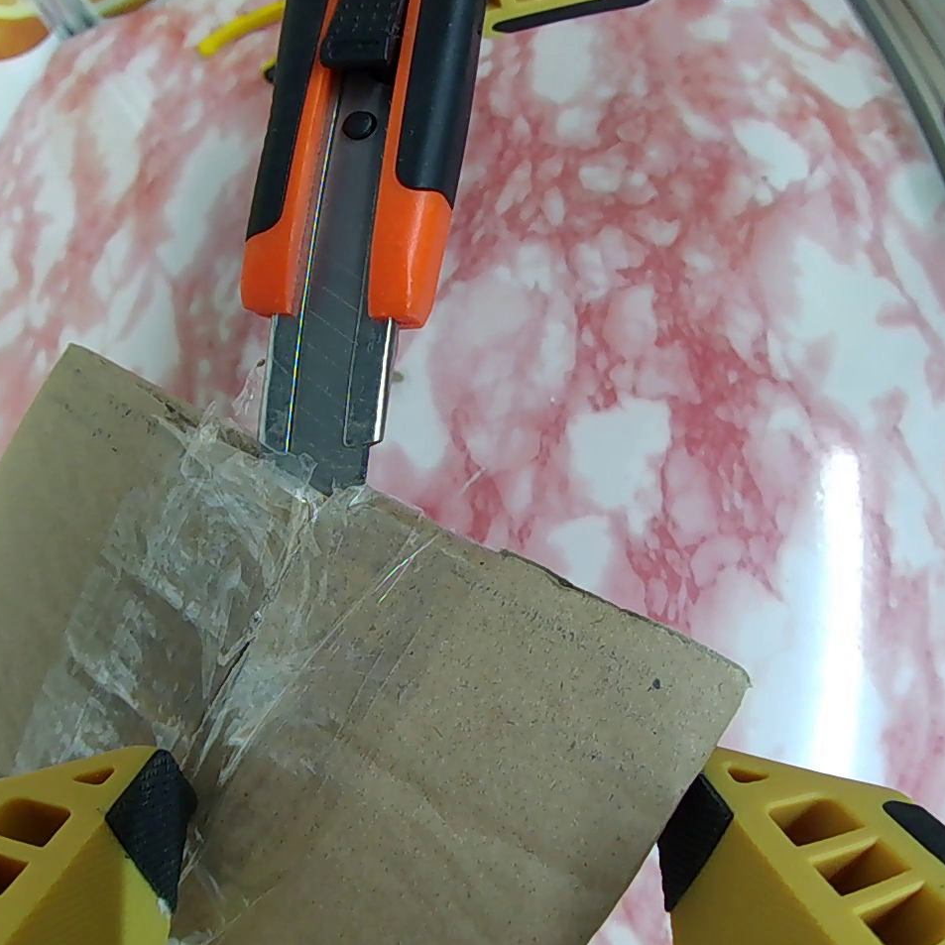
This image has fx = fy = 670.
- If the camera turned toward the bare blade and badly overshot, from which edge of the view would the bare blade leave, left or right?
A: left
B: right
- B
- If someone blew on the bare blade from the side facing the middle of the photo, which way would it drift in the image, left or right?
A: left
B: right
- A
